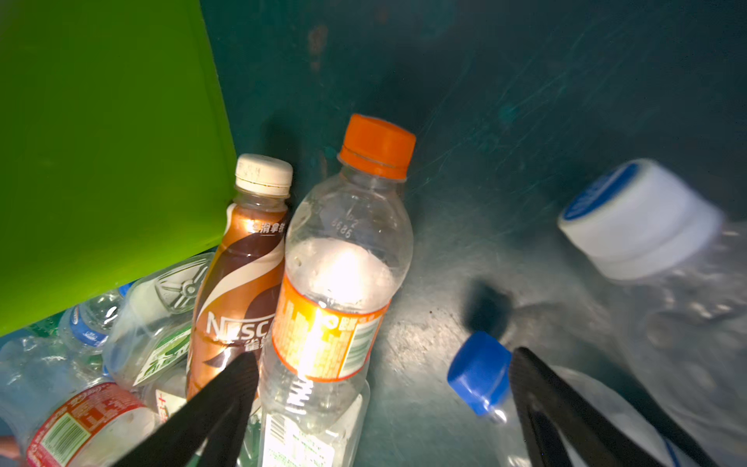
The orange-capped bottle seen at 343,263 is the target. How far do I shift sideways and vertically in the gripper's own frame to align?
left: 1.2 cm, then up: 2.3 cm
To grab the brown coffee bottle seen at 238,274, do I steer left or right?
left
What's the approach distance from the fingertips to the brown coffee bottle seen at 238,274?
~6.4 cm
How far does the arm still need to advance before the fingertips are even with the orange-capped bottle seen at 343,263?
~2.8 cm
